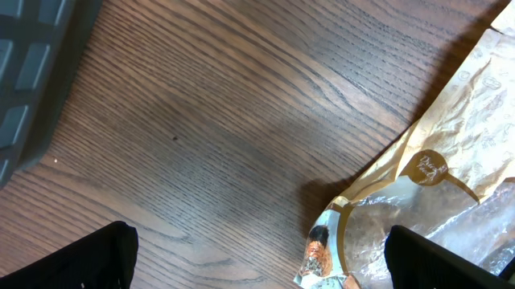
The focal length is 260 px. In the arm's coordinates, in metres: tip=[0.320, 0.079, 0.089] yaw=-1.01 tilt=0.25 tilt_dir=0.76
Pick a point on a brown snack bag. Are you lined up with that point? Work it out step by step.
Brown snack bag: pixel (435, 188)
Where the gripper would land: (264, 162)
Offset right in the image ≈ 0.106 m
Offset up in the image ≈ -0.005 m
Image right, in the arm's axes = (cos(yaw), sin(yaw)) = (cos(-1.01), sin(-1.01)) = (0.532, -0.847)
Image up, in the arm's axes = (-sin(yaw), cos(yaw)) = (0.847, 0.532)
Move = offset right × image right + offset up × image up = 0.106 × (0.532, -0.847) + (-0.005) × (0.847, 0.532) = (0.052, -0.092) m
Goal = tip + move = (0.320, 0.079) + (0.052, -0.092) = (0.372, -0.013) m
Distance to move = √(0.052² + (-0.092)²) = 0.106 m
Lined up (within 0.02 m)? 0.106 ≥ 0.02, so no
